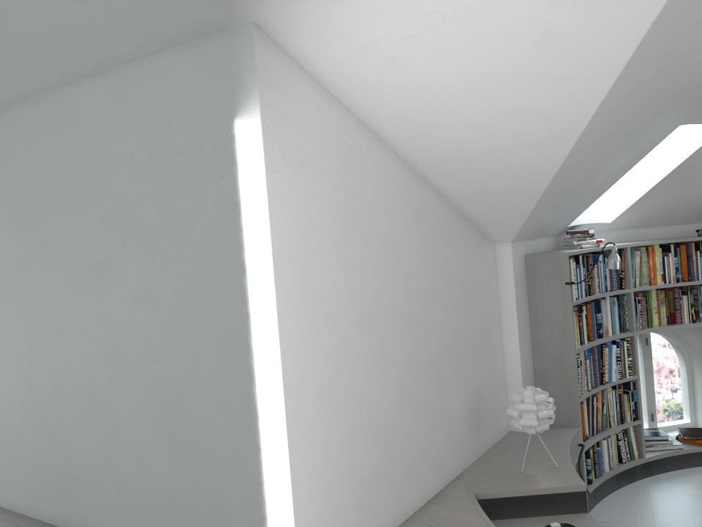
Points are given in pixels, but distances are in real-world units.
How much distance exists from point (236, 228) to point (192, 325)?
22.6 inches

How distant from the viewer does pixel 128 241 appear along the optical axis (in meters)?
3.35

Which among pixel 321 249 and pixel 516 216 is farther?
pixel 516 216

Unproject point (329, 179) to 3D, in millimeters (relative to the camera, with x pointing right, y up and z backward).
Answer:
(-107, 424, -3167)

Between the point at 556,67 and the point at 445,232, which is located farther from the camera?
the point at 445,232

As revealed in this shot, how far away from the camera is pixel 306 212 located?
3.01m

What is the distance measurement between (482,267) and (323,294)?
197 cm

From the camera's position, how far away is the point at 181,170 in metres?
3.08

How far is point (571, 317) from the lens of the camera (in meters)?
4.92

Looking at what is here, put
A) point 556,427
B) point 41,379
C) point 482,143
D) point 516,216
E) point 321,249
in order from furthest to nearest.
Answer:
1. point 556,427
2. point 516,216
3. point 41,379
4. point 482,143
5. point 321,249

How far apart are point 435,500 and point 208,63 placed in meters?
2.80

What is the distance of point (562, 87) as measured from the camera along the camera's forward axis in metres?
2.86

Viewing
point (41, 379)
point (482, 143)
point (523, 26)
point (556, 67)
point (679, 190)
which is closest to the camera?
point (523, 26)

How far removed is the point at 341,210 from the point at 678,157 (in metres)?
3.33

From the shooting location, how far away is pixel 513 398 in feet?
13.8

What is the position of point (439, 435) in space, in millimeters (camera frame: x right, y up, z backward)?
(558, -1082, -4023)

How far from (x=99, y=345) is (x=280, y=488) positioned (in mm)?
1404

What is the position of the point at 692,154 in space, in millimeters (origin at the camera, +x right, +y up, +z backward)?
(2722, 869, -4989)

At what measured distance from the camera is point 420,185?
13.0ft

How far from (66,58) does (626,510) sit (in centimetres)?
504

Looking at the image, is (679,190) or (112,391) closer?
(112,391)

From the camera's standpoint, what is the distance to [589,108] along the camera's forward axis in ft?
9.81

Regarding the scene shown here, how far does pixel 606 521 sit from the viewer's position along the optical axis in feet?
16.0
